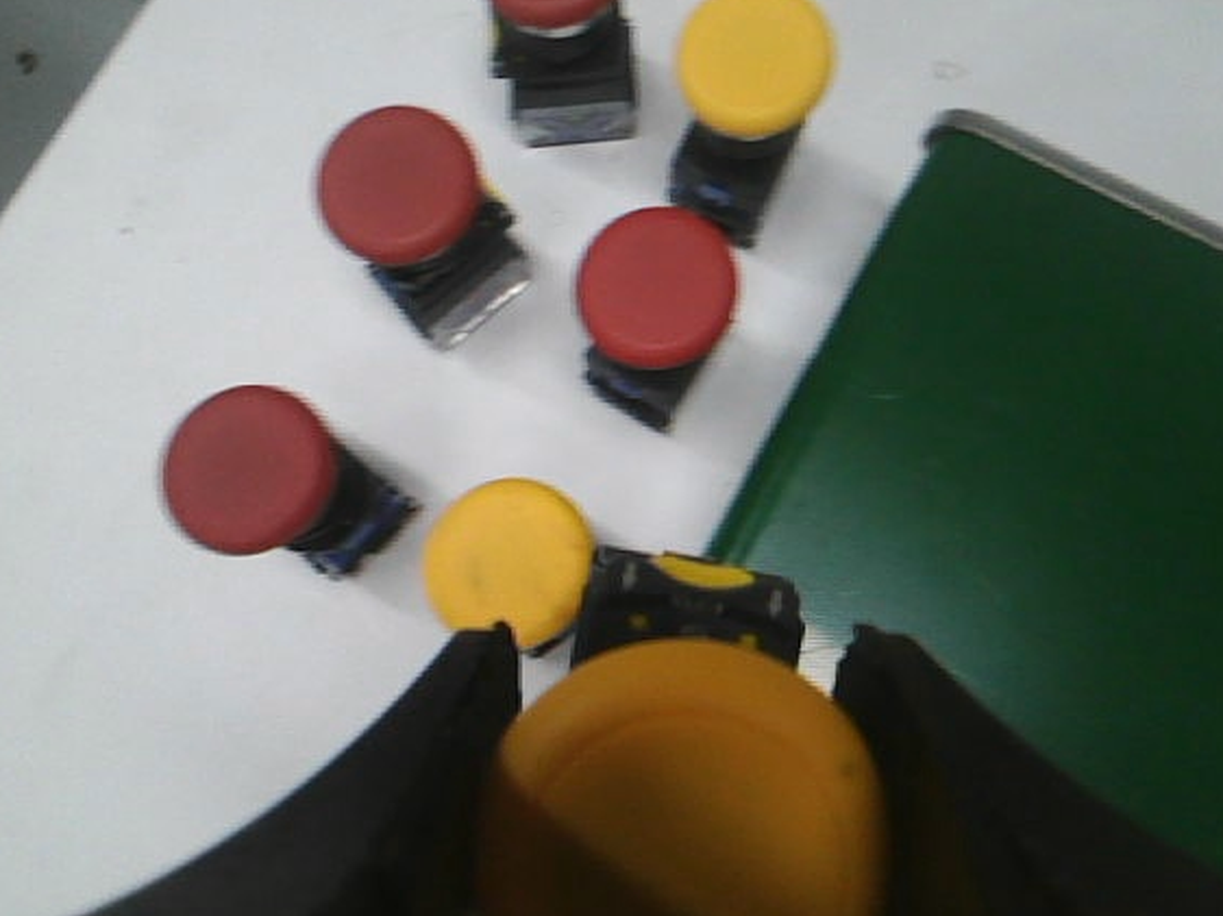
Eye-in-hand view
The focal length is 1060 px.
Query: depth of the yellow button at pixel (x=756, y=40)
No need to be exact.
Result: About 25 centimetres from the camera.
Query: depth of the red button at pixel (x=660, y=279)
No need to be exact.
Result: About 24 centimetres from the camera.
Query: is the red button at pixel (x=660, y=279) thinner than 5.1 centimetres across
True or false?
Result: True
